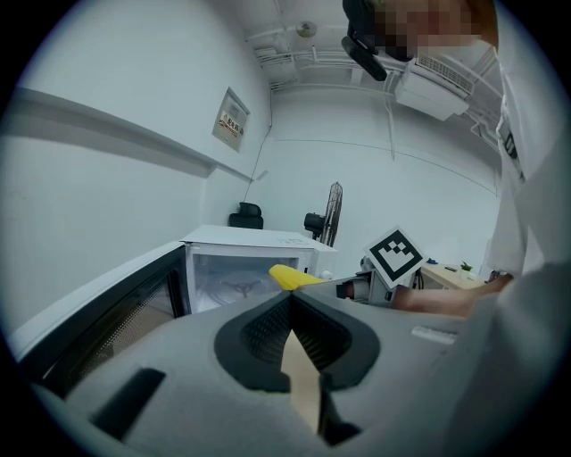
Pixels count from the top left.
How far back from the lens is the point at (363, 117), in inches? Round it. 56 inches.
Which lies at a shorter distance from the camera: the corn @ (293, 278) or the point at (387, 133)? The corn @ (293, 278).
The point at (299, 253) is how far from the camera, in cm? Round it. 38 centimetres.
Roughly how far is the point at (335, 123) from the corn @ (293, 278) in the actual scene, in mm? 2091 millimetres.
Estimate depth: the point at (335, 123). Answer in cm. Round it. 152 centimetres.
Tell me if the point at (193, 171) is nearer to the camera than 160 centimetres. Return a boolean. True
